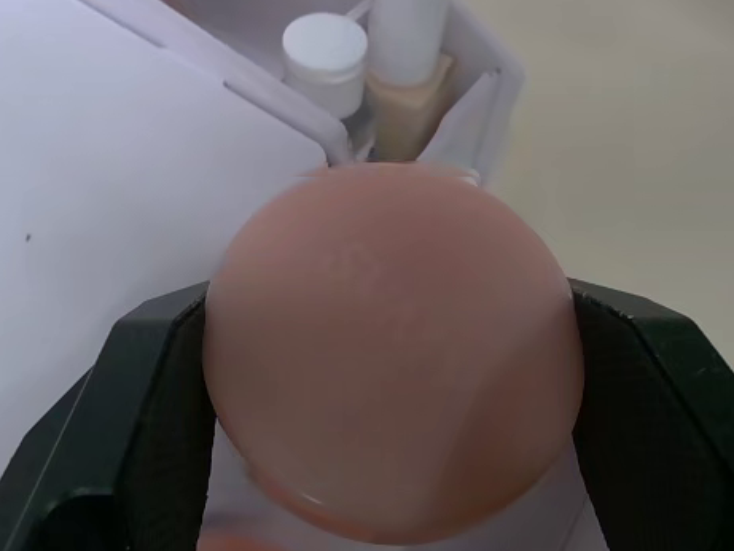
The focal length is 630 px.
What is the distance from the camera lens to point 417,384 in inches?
3.07

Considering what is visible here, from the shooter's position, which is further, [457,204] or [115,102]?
[115,102]

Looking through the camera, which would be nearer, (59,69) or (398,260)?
(398,260)

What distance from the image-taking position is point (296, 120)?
0.141 metres

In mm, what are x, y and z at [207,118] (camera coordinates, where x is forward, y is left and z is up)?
(140, 37, 36)

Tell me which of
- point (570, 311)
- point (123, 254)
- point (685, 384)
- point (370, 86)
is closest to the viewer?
point (685, 384)

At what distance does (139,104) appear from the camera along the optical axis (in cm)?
14.0

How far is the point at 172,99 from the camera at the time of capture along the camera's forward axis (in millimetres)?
142

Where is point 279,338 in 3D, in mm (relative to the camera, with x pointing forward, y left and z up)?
(79, 11, -8)

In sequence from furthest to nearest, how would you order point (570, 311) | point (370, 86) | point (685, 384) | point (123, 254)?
point (370, 86), point (123, 254), point (570, 311), point (685, 384)

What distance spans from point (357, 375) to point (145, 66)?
0.354 ft

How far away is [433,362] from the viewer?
7.9 centimetres

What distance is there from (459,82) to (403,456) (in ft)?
0.647

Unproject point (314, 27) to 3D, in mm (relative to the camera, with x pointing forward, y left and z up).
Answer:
(167, 14, 68)

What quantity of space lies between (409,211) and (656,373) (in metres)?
0.038

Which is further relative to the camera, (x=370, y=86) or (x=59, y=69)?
(x=370, y=86)

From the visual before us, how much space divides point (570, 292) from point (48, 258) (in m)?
0.094

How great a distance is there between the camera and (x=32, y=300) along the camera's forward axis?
11.1cm

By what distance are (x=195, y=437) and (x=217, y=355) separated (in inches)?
0.42

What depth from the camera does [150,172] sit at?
130mm

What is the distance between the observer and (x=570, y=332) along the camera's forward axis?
0.086 metres

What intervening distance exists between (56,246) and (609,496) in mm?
104

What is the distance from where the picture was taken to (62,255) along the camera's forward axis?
11.7 cm
